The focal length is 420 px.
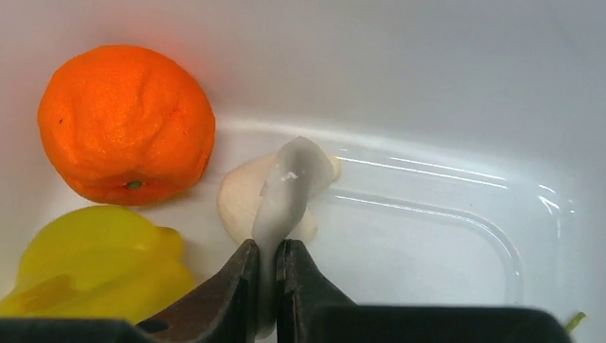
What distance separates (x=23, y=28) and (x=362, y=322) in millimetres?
190

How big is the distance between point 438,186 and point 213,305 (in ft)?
0.514

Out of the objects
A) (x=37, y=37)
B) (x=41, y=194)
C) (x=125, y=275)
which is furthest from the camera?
(x=41, y=194)

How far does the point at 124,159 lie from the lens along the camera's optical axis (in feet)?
0.553

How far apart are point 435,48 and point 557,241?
0.112 metres

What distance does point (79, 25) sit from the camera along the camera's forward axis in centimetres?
17.6

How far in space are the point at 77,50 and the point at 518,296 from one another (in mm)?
226

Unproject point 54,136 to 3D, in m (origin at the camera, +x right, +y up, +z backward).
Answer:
(-0.101, 0.014, -0.169)

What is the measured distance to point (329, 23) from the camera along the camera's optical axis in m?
0.161

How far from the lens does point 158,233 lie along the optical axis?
0.538 ft

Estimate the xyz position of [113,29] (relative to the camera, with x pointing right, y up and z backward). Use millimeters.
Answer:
(-80, 59, -179)

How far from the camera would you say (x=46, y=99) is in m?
0.173

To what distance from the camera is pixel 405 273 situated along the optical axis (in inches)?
7.85

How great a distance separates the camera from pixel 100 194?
0.178 meters

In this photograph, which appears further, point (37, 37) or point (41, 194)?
point (41, 194)

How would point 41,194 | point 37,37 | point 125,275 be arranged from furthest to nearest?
point 41,194, point 37,37, point 125,275

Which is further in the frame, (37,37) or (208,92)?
(208,92)

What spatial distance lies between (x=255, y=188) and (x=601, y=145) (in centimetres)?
14.5

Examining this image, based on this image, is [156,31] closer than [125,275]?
No

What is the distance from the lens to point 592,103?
165 mm

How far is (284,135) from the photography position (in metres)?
0.224

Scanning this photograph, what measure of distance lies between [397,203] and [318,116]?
59mm

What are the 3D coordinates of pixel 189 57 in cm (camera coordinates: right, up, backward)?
(-5.0, 5.0, -18.9)
